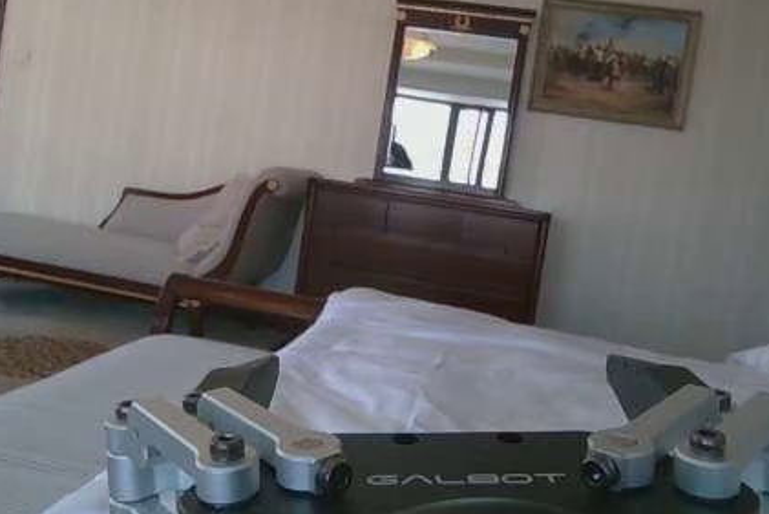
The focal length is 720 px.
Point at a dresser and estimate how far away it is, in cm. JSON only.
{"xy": [421, 246], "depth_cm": 337.7}
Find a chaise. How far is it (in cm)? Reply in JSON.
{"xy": [94, 242], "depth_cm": 355.3}
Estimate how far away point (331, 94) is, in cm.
393.1
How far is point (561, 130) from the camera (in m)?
3.751
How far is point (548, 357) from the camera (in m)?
1.474
